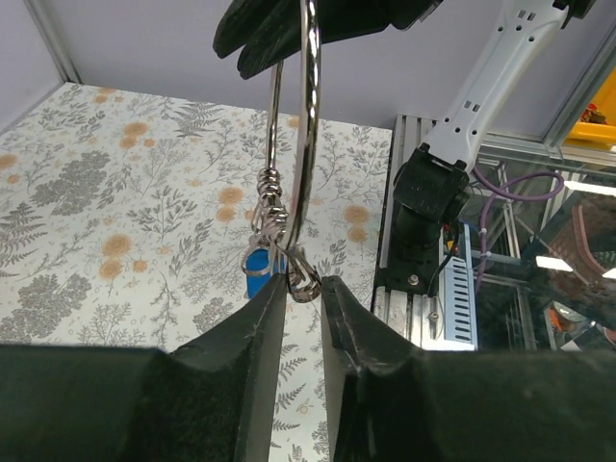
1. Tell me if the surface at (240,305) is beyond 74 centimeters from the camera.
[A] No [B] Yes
A
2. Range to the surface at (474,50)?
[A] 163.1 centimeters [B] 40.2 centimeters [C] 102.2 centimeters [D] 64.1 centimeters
D
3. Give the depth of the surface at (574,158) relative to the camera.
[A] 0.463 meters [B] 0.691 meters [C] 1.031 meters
B
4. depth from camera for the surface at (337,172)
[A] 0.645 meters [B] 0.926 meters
A
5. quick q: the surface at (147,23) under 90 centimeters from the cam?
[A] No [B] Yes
B
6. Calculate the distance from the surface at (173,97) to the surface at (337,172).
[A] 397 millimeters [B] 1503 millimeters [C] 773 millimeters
A
